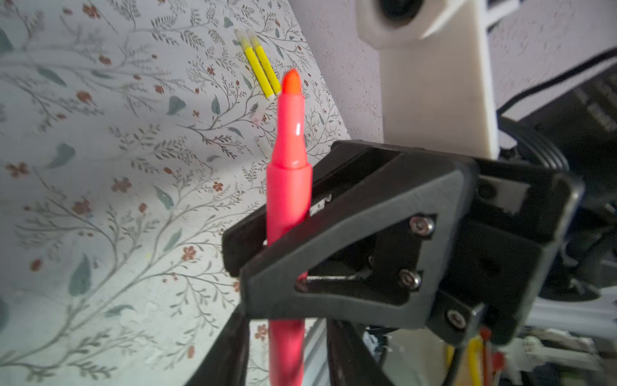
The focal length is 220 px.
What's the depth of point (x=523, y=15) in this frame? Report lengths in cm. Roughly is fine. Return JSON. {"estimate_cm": 40}
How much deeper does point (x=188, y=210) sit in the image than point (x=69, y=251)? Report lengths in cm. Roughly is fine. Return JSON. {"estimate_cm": 8}
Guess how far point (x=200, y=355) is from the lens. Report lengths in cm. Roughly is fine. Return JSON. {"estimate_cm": 23}
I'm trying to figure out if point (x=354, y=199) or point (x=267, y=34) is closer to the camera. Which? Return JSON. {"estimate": "point (x=354, y=199)"}
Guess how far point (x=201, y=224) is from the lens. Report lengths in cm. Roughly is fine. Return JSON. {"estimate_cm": 27}
